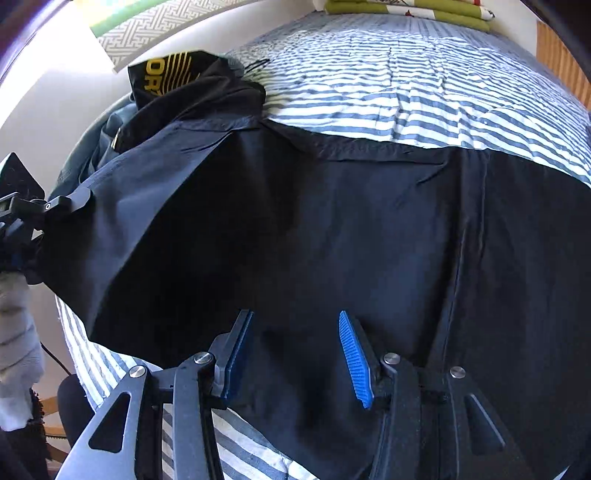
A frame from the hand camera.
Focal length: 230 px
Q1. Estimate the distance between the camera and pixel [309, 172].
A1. Close to 15.6 cm.

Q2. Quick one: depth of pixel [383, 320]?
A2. About 10.7 cm from the camera.

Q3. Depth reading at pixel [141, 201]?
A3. It's 11.3 cm away.

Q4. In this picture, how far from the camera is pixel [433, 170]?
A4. 12.5 cm or so.

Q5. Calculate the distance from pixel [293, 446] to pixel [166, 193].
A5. About 16.1 cm, straight-line.

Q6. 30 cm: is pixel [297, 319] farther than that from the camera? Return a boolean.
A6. False

